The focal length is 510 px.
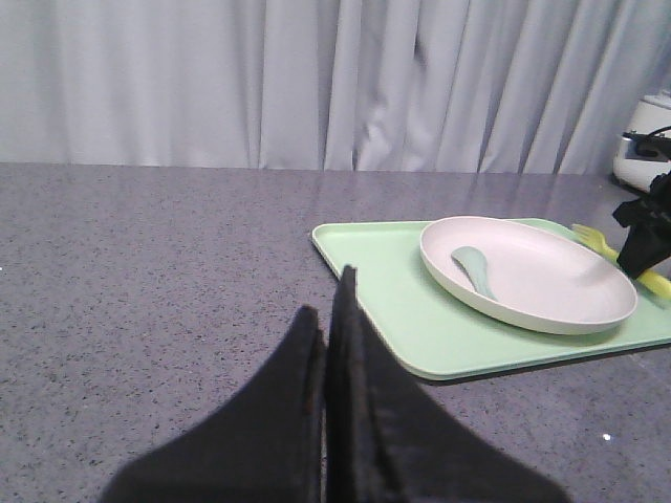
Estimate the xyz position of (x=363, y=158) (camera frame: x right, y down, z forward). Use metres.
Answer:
(0.046, -0.119, 0.878)

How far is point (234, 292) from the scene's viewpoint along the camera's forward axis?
47.9 cm

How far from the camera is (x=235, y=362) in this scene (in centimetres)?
39.3

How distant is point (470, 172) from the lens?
961 millimetres

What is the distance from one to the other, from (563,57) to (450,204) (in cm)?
36.9

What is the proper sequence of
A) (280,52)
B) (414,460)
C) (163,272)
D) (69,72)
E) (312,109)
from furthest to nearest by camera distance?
1. (312,109)
2. (280,52)
3. (69,72)
4. (163,272)
5. (414,460)

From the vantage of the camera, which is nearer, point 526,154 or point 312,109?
point 312,109

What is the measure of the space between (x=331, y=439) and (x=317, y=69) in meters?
0.720

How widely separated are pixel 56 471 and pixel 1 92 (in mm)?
538

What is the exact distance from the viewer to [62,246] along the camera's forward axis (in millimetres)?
510

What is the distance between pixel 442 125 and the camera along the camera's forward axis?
902mm

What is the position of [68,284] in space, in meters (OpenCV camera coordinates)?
(-0.234, 0.049, 0.453)

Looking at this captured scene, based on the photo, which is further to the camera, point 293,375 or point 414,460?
point 293,375

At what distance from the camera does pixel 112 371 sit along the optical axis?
1.203 ft

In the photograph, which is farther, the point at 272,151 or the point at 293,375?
the point at 272,151

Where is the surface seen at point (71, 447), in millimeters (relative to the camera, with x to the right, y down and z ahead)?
(-156, 130, 306)

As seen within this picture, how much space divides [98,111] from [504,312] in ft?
1.888

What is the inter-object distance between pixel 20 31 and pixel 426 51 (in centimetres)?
56.8

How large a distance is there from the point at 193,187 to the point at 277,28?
24.6 cm

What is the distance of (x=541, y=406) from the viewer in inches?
15.69

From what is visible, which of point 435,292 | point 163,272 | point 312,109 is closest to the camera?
point 163,272

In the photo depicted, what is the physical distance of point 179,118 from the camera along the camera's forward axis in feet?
2.411

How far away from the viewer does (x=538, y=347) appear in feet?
1.523
